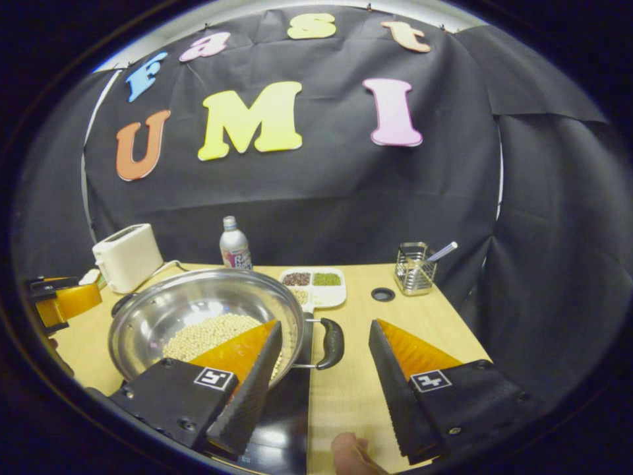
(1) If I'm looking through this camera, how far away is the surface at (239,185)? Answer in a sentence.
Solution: The distance between the lens and the surface at (239,185) is 649 mm.
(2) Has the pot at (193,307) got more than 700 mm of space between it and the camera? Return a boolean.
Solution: false
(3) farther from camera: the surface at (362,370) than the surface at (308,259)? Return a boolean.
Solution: false
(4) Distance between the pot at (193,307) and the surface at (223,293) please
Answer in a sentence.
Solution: The distance from the pot at (193,307) to the surface at (223,293) is 61 mm.
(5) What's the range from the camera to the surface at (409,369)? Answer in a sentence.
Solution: Judging by eye, the surface at (409,369) is 74 mm from the camera.
